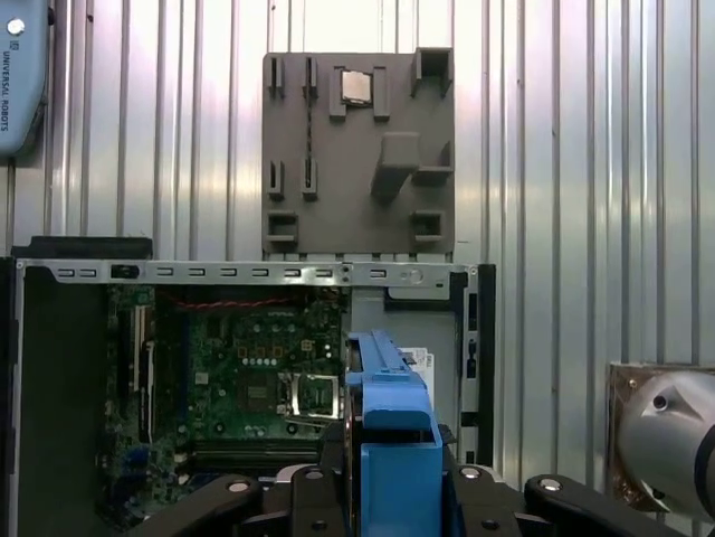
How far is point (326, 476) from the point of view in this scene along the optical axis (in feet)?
0.365

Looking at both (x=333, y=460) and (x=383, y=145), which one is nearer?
(x=333, y=460)

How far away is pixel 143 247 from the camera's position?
0.341m

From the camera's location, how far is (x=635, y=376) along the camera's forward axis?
0.476m

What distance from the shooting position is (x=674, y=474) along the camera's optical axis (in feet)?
1.346

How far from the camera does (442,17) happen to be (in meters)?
0.491

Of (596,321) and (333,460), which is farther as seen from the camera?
(596,321)

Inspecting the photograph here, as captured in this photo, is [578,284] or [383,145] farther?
[578,284]

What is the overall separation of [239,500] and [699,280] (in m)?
0.566

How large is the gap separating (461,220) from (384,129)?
0.427 feet

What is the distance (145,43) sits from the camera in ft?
1.590

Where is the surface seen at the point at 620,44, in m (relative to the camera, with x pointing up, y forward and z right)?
(0.260, 0.493, 0.299)

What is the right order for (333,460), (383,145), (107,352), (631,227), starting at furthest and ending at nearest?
(631,227) → (107,352) → (383,145) → (333,460)

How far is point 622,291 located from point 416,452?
46.4 cm

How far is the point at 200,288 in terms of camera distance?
0.318 m

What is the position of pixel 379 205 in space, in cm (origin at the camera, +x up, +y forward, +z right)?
(7.5, 47.8, 2.5)

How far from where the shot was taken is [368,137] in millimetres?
478

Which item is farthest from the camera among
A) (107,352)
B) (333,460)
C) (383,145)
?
(107,352)

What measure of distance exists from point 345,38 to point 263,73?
100 mm

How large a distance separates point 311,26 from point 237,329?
1.121 feet

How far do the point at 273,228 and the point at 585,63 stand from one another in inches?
15.55

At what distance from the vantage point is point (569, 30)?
0.494 metres

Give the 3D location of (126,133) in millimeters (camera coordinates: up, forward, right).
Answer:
(155, 482, -251)
